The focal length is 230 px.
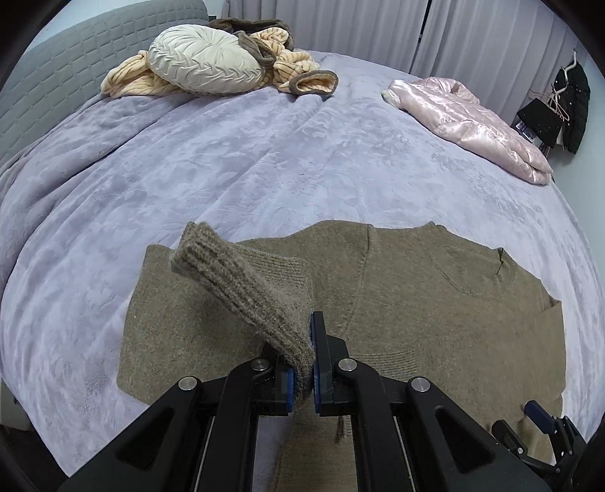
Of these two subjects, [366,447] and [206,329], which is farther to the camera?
[206,329]

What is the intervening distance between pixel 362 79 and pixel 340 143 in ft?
1.828

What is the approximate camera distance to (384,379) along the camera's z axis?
7.2 cm

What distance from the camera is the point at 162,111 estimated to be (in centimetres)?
42.5

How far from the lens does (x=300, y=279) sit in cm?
15.9

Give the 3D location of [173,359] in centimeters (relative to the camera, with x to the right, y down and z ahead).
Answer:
(-8.1, 6.2, 12.0)

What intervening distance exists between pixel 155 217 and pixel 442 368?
36.4 cm

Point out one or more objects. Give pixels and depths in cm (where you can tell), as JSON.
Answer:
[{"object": "shiny pink jacket", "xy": [473, 121], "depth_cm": 42.2}, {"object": "round cream cushion", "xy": [204, 59]}, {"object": "peach striped garment", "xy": [299, 72], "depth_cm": 46.7}, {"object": "grey padded headboard", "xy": [57, 76]}]

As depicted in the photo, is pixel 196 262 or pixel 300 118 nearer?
pixel 196 262

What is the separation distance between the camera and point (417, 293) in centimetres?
22.4

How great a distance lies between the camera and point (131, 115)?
0.383m

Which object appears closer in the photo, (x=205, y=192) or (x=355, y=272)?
(x=355, y=272)

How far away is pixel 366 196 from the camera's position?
29.6 centimetres

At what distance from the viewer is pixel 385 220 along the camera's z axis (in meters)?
0.279

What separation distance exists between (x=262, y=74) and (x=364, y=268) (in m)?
0.606

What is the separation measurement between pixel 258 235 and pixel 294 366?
0.589 ft

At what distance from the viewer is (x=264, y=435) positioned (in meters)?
0.143

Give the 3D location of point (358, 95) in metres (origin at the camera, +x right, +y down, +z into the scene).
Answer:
(0.148, -0.450, 0.517)
